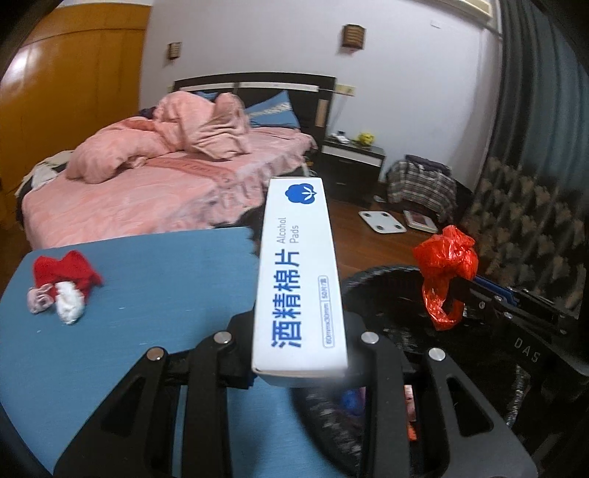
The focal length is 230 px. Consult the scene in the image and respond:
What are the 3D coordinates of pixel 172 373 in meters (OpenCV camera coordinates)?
(-0.042, 0.044, 0.059)

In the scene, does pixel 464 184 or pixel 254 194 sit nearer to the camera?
pixel 254 194

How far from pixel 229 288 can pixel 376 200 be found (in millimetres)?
1866

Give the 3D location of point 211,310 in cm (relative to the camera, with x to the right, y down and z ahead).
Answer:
(-10.8, 8.8, 26.5)

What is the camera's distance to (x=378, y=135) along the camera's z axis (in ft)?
5.789

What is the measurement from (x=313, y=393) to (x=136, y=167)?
43.25 inches

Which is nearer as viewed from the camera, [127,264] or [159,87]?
[127,264]

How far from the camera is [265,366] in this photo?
6.4cm

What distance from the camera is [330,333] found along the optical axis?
72mm

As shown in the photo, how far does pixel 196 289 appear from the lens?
11.34 inches

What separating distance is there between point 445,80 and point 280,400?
233.4 centimetres

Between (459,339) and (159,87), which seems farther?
(159,87)

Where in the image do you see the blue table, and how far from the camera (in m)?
[155, 279], 0.285 m

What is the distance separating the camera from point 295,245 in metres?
0.096

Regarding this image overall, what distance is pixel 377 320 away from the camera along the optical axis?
35.8 cm

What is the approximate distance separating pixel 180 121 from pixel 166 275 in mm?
1028

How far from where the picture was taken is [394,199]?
1742 millimetres

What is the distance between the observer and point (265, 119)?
5.507 ft
